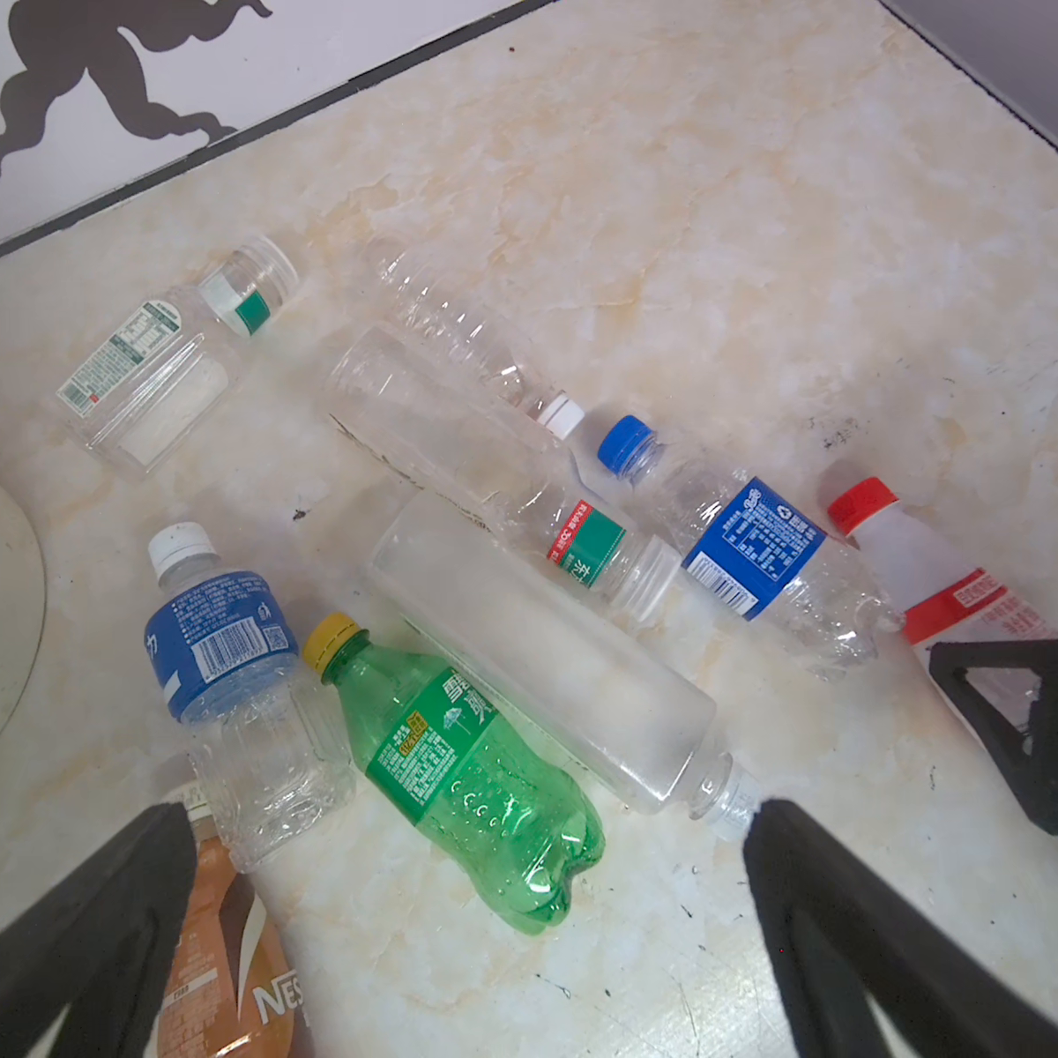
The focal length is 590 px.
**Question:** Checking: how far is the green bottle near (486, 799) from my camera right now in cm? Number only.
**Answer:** 25.3

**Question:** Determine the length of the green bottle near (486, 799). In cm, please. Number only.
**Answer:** 15.5

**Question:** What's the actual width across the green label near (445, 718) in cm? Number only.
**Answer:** 3.1

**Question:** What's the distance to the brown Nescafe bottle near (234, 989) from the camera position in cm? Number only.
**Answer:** 24.1

